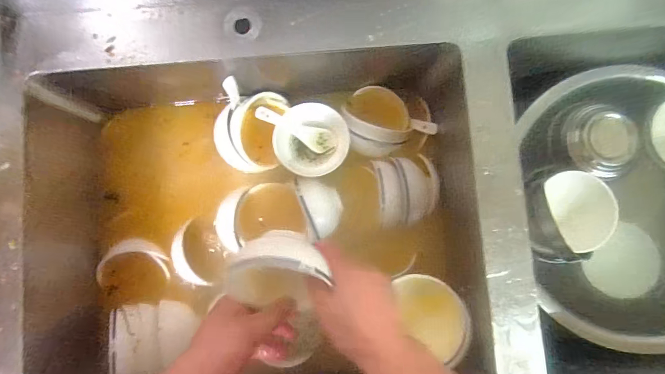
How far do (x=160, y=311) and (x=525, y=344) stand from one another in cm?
47.2

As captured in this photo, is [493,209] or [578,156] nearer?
[493,209]

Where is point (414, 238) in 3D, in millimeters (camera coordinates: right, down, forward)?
(118, 75, 566)

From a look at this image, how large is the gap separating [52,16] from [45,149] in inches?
6.23

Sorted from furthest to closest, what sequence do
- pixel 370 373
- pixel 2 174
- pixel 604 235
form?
1. pixel 604 235
2. pixel 2 174
3. pixel 370 373

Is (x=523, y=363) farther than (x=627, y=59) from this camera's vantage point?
No

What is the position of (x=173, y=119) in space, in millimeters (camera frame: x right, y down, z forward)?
(-243, -102, 586)

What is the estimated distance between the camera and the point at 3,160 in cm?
42.6

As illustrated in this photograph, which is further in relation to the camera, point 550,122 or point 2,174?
point 550,122

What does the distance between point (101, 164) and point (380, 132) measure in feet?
1.376

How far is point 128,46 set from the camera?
46.4cm

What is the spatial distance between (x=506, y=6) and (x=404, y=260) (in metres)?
0.351

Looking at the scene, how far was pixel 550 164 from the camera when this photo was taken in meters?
0.577

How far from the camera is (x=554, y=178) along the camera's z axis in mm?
561

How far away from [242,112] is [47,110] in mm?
241

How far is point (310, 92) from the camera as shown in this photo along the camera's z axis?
60.2cm

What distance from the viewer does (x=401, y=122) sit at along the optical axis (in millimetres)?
598

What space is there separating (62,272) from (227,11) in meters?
0.385

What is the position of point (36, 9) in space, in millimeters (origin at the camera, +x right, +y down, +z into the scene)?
(-348, -209, 449)

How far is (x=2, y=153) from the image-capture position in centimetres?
42.6

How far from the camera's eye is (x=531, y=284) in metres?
0.433

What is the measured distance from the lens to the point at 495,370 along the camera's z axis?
42.6cm

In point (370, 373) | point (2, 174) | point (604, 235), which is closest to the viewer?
point (370, 373)
